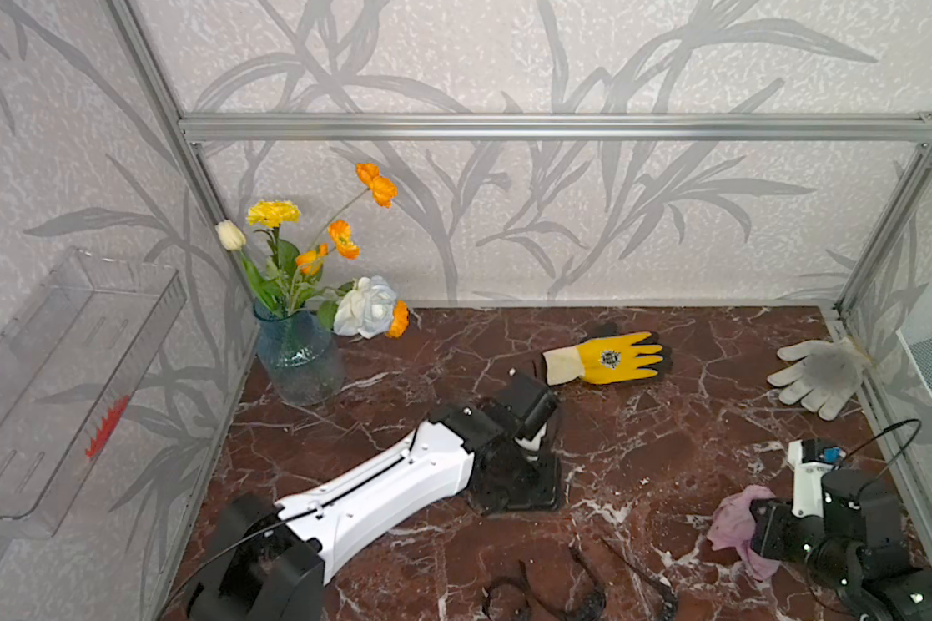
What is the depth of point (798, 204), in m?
1.113
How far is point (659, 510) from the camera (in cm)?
95.5
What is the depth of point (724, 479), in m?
0.990
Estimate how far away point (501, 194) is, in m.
1.085
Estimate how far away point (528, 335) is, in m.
1.184
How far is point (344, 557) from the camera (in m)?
0.489
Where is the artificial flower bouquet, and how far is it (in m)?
(364, 306), 0.832 m
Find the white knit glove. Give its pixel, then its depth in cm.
(825, 373), 112.0 cm
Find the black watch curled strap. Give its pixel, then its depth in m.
(505, 604), 0.862 m
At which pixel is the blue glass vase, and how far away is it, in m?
(305, 371), 1.024 m
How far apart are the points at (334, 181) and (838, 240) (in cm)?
93.3
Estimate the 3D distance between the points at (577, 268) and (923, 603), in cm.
82.7
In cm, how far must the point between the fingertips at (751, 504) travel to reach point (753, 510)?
1.4
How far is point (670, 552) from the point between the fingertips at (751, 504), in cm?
16.6
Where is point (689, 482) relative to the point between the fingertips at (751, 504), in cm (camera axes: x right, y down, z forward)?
-3.2, 0.8, 18.6
